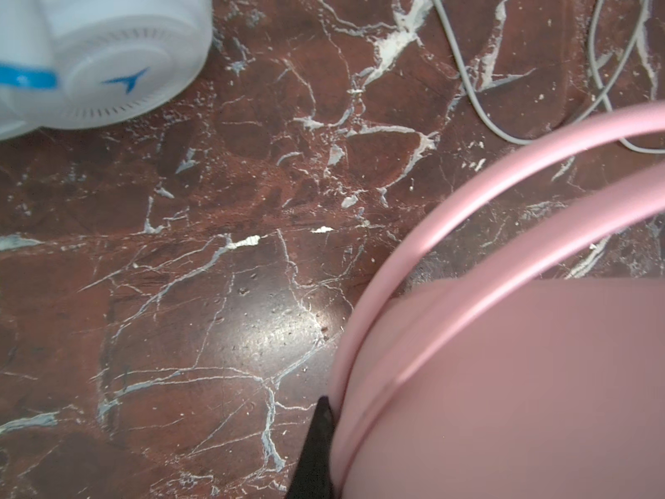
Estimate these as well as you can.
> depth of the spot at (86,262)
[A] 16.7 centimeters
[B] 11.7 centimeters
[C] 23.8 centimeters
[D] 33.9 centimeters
A
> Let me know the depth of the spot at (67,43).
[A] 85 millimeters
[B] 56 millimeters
A
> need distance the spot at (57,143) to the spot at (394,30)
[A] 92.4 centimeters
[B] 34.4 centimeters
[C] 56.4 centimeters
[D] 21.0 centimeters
D
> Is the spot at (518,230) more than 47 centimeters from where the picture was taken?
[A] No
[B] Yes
A
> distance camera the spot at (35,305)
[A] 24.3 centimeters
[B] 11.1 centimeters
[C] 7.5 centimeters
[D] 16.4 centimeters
D
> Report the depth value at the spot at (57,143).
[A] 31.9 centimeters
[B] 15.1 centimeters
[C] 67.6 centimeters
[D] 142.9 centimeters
B
